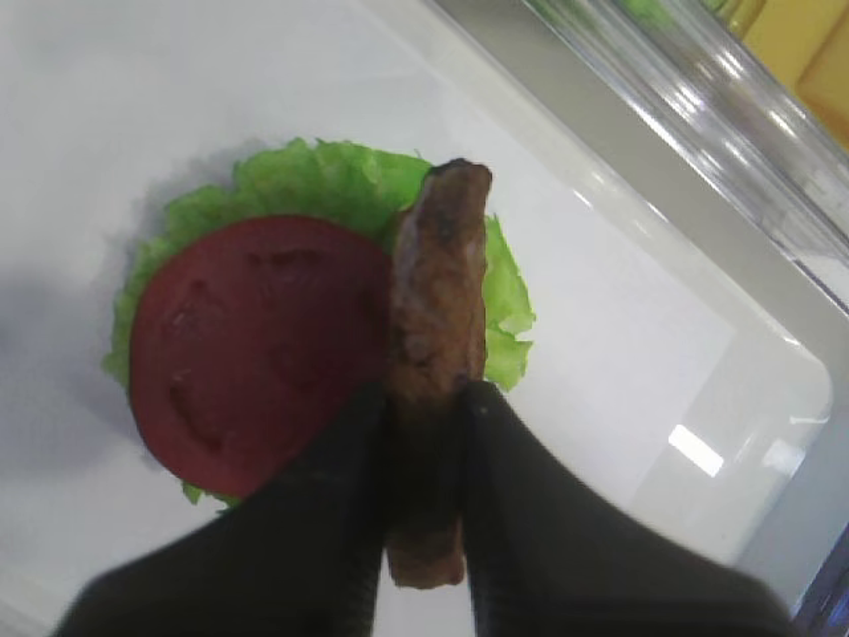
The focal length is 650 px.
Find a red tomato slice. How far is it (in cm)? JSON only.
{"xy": [260, 325], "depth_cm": 17.6}
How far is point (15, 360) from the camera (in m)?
0.187
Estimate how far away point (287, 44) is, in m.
0.204
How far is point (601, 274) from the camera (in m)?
0.237
